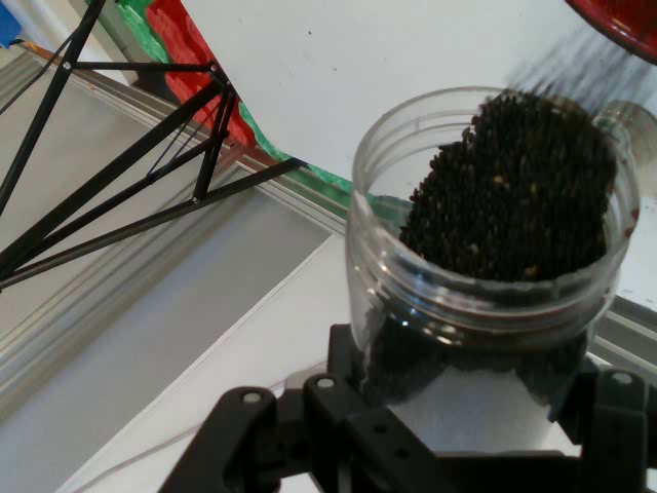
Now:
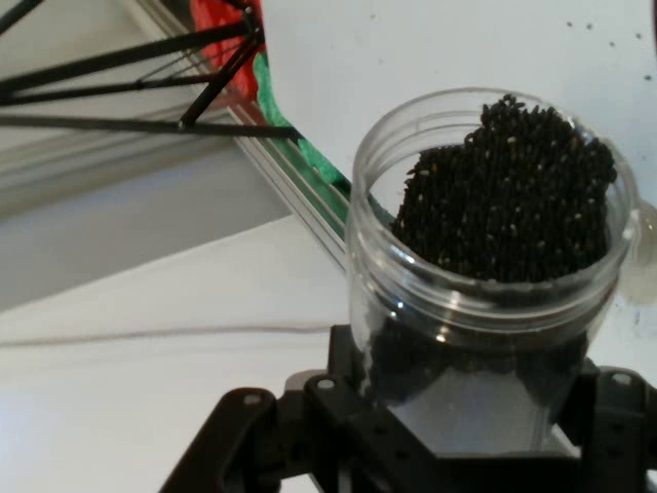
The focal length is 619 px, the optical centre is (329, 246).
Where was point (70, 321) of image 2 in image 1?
[175, 415]
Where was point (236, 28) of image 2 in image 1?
[211, 88]
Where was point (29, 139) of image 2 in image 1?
[79, 266]
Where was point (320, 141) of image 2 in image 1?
[321, 160]
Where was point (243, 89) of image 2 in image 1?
[243, 139]
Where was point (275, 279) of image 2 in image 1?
[339, 301]
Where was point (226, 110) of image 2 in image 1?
[236, 164]
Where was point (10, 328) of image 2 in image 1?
[127, 441]
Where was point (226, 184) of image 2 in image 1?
[262, 231]
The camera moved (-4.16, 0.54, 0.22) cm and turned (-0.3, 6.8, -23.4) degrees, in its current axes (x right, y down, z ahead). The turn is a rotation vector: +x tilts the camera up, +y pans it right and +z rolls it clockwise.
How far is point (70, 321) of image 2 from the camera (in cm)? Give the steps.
Same point in image 1: (175, 415)
Lens distortion: small
With the camera's turn undone = (175, 415) rotated by (0.3, -6.8, 23.4) degrees = (39, 325)
Parallax in x = 39 - 70 = -31 px
Pixels from centre = 39 - 329 = -290 px
Depth = (focal length · move right - pixels from centre · move ahead) / parallax = (619 · (-4.16) - (-290) · 0.22) / (-31) = (-2575.04 - (-63.8)) / (-31) = -2511.24 / (-31) = 81.0 cm
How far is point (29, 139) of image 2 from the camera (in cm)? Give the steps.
Same point in image 1: (79, 266)
Lens distortion: small
With the camera's turn undone = (79, 266) rotated by (0.3, -6.8, 23.4) degrees = (5, 142)
Parallax in x = 5 - 29 = -24 px
Pixels from centre = 5 - 329 = -324 px
Depth = (focal length · move right - pixels from centre · move ahead) / parallax = (619 · (-4.16) - (-324) · 0.22) / (-24) = (-2575.04 - (-71.28)) / (-24) = -2503.76 / (-24) = 104.3 cm
